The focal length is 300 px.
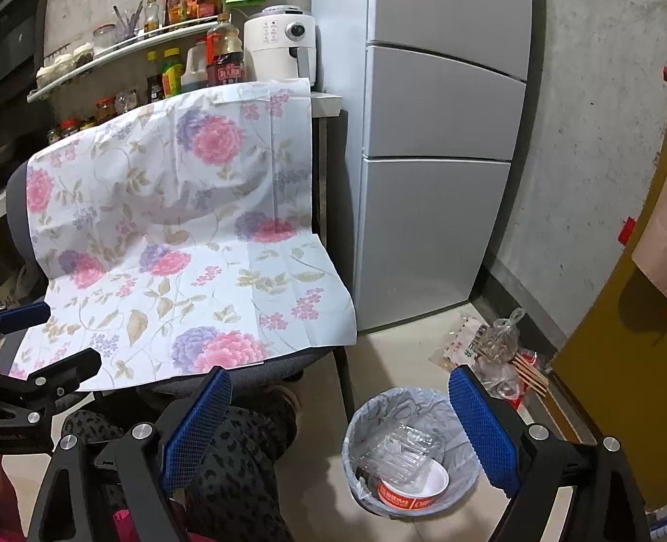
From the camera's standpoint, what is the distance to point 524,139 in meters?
0.747

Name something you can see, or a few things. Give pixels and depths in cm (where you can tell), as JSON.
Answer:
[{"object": "refrigerator", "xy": [436, 155], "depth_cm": 65.9}, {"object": "round plastic-lined bin", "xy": [460, 457], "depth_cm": 47.2}, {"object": "crinkled clear clamshell", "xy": [403, 452]}]

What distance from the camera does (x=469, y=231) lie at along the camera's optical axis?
2.827 ft

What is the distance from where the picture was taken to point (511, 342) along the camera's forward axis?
2.675 ft

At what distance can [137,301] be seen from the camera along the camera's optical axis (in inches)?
18.39

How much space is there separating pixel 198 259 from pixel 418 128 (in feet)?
1.871

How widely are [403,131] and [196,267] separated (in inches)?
21.05

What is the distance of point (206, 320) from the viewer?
44.2 centimetres

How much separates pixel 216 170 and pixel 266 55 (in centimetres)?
42.3

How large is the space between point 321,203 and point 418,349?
570 millimetres

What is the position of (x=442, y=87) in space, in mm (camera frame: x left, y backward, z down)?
(-245, -548, -424)

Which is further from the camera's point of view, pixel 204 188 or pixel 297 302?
pixel 204 188

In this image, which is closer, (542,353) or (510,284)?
(542,353)

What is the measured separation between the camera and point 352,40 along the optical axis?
1.744 feet

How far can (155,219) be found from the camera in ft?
1.910

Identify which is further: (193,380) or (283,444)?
(283,444)

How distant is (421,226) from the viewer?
2.578 ft

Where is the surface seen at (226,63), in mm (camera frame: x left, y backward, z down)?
(292, -623, -573)
